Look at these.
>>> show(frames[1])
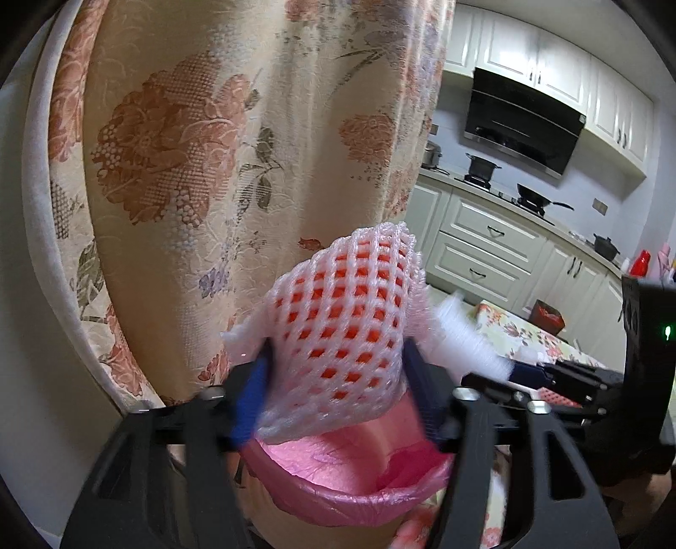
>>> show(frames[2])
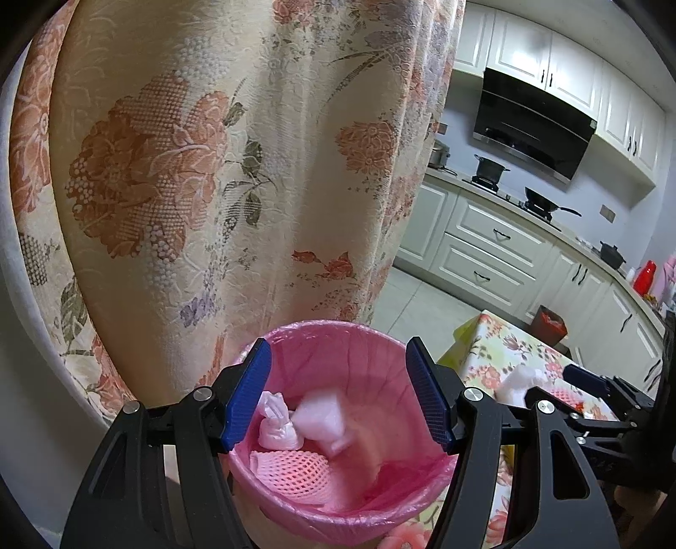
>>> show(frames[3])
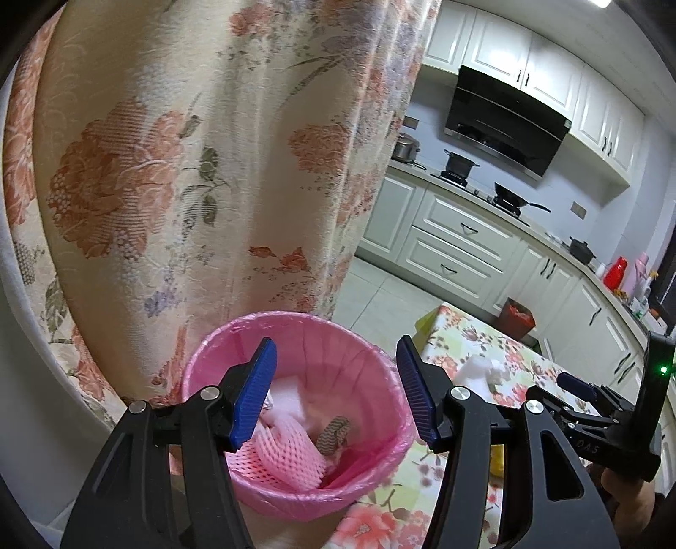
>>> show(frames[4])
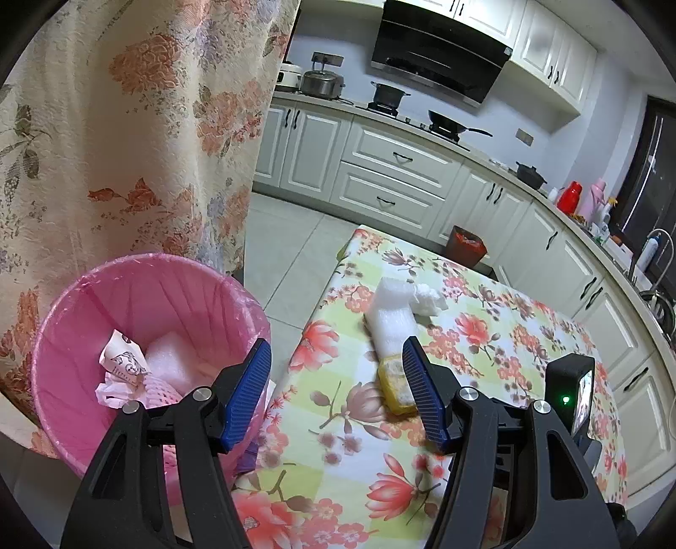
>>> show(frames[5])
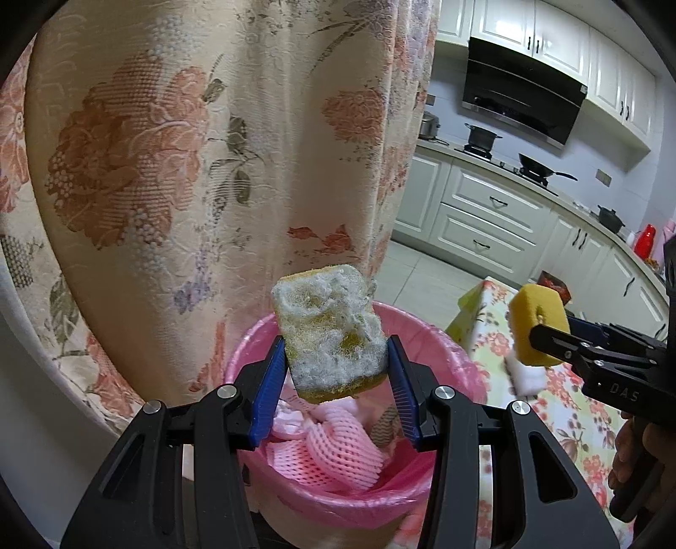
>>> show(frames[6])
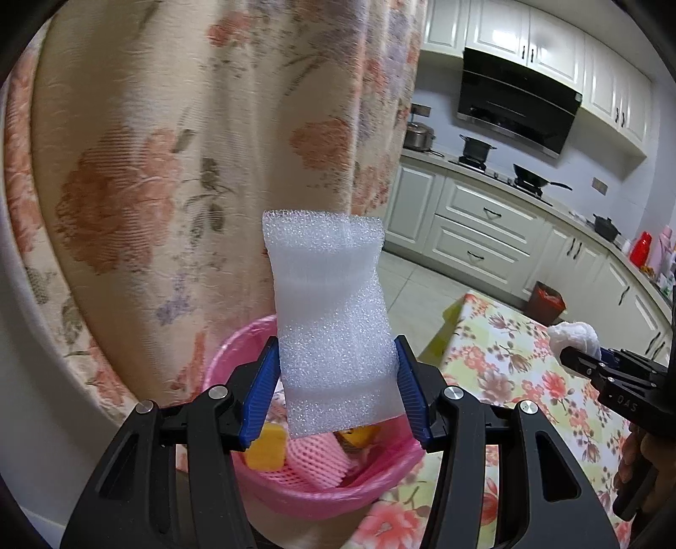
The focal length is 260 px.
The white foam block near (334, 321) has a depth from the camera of 11 cm.
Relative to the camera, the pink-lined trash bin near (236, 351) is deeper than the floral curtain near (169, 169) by 15 cm.
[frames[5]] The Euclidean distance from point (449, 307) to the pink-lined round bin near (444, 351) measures 128 cm.
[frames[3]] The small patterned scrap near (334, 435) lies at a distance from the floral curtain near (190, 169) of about 39 cm.
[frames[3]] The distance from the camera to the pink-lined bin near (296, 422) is 31 cm.
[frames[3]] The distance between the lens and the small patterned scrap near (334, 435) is 35 cm.
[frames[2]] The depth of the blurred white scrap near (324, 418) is 32 cm.
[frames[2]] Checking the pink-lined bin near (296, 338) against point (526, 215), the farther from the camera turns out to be point (526, 215).
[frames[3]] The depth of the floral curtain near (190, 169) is 17 cm.
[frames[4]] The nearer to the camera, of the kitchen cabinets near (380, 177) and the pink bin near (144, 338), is the pink bin.
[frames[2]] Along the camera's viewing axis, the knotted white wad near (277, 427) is 28 cm out.
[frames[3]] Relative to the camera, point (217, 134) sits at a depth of 18 cm.
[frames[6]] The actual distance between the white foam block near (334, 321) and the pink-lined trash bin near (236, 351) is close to 22 cm.
